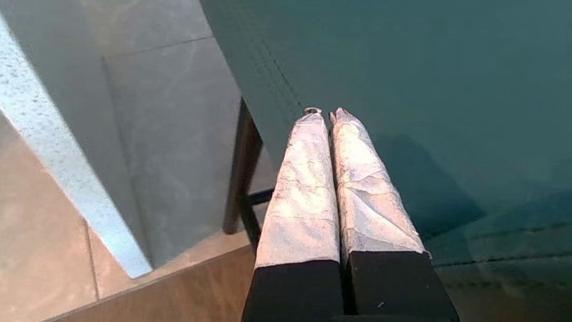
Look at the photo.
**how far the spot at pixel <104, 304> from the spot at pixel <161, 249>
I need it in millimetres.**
~129 millimetres

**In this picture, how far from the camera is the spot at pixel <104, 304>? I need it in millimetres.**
~699 millimetres

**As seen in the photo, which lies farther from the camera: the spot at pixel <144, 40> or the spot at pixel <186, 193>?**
The spot at pixel <144, 40>

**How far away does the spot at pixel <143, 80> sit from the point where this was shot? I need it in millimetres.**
~1008 millimetres

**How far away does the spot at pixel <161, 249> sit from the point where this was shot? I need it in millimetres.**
~764 millimetres

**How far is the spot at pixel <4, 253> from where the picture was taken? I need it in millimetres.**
~728 millimetres

